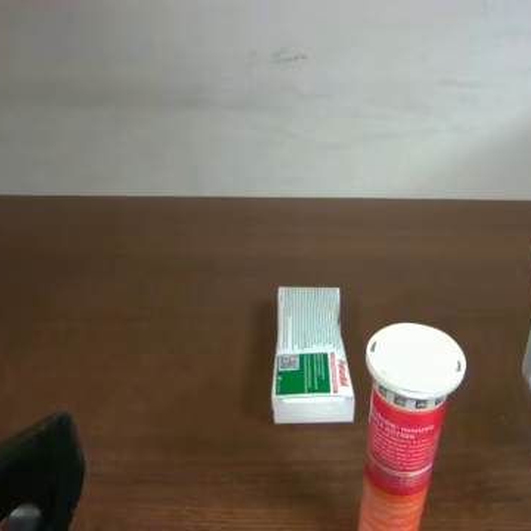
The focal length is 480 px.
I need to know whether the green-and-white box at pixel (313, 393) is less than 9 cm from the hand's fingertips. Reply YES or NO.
NO
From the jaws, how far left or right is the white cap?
3.4 cm right
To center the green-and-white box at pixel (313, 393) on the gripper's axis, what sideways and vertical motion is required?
0.2 cm left, 12.8 cm down
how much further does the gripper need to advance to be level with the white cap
6.3 cm
